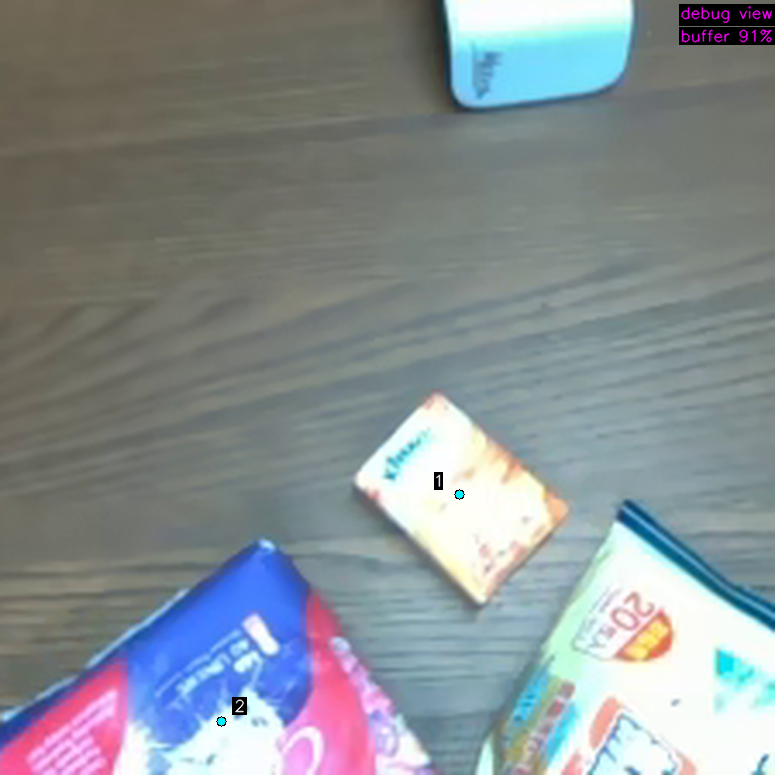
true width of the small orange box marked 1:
2.2 inches
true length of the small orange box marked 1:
3.0 inches
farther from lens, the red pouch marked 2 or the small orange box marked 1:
the small orange box
